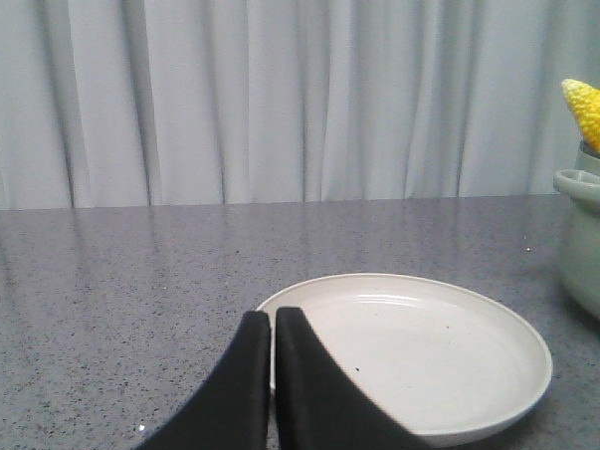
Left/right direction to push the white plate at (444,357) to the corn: right.
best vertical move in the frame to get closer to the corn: up
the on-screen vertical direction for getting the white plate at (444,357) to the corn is up
